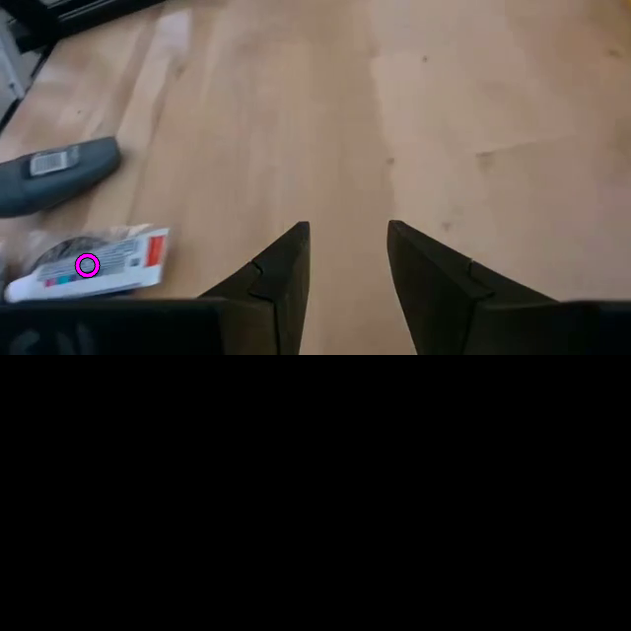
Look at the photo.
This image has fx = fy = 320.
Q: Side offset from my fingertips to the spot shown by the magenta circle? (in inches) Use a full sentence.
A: The off-center distance of the spot shown by the magenta circle from the gripper centerline is 5.9 in left.
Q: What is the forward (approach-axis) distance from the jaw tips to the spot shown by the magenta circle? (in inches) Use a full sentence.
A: Ignoring sideways offset, the spot shown by the magenta circle is ahead of the fingertips along the approach axis by 2.6 in.
